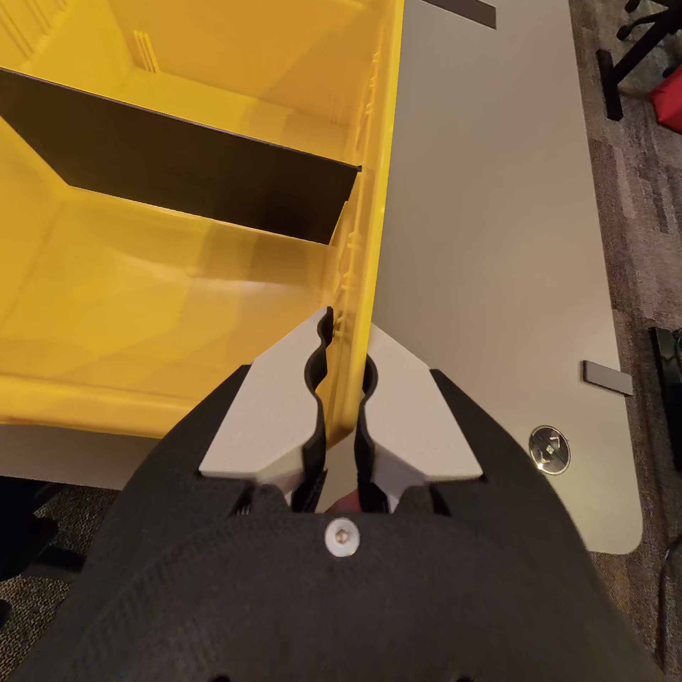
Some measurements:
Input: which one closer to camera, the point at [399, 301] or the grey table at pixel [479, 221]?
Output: point at [399, 301]
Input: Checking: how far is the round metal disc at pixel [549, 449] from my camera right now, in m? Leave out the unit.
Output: 0.215
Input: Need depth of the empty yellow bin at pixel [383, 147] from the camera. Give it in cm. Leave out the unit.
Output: 13.0
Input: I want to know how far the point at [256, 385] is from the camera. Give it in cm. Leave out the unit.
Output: 8.7
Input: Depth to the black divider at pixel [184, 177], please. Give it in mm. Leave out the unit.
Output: 172
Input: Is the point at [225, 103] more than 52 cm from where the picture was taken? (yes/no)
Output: No.
